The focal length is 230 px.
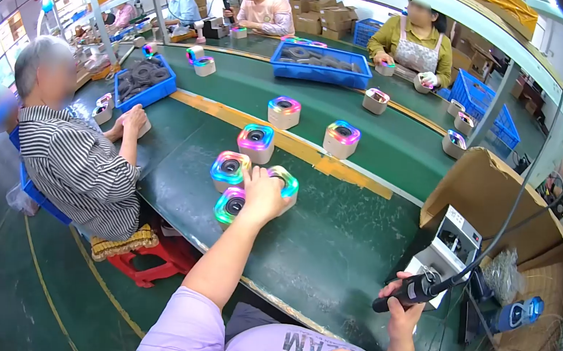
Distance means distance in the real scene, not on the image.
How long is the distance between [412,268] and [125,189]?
715 mm

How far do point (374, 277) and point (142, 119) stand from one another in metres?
0.813

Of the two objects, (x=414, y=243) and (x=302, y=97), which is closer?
(x=414, y=243)

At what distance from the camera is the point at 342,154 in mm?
633

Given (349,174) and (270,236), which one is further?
(349,174)

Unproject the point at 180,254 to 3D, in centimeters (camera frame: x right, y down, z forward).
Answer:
(-48.9, 38.4, 96.6)

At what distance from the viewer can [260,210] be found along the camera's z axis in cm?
39.4

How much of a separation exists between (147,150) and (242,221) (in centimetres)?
50.5

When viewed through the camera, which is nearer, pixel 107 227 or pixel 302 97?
pixel 107 227

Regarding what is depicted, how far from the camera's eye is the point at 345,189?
582mm

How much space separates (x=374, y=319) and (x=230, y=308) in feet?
1.349

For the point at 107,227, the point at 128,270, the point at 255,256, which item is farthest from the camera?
the point at 128,270

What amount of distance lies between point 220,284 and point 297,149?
438 millimetres

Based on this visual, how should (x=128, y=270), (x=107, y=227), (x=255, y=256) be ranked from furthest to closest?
(x=128, y=270) → (x=107, y=227) → (x=255, y=256)

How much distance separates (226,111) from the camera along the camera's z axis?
75.9 centimetres

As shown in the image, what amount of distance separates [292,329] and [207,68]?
40.45 inches

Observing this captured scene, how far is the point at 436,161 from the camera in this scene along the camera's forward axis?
0.701m

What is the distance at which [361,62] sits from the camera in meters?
0.932

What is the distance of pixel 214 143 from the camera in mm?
672

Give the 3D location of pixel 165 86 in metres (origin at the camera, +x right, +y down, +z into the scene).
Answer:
(-0.481, -0.385, 0.804)

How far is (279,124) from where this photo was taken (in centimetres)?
69.7

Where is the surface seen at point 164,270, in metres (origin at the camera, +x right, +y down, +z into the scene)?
(-0.580, 0.474, 0.932)

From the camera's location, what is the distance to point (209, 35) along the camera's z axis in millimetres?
1250
